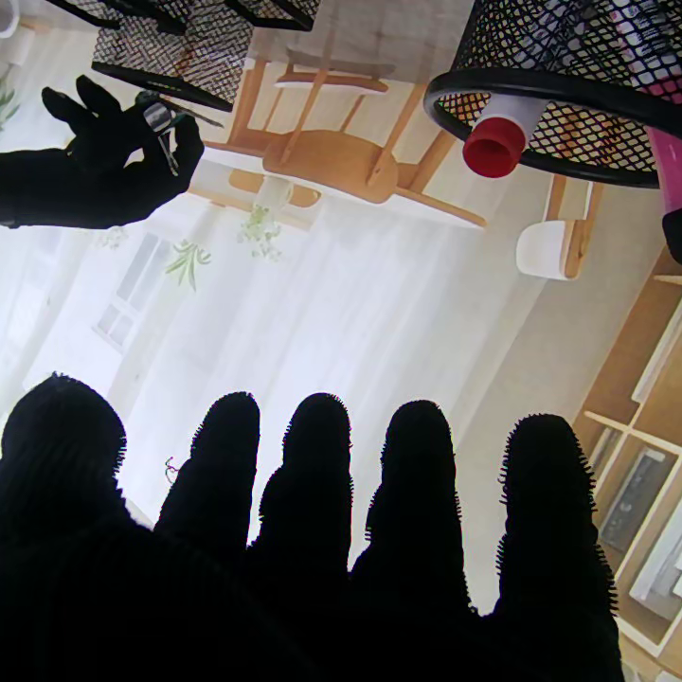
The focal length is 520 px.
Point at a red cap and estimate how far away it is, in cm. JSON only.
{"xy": [495, 143], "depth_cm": 13.0}
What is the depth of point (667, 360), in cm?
36.3
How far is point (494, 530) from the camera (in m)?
0.403
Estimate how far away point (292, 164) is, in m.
0.554
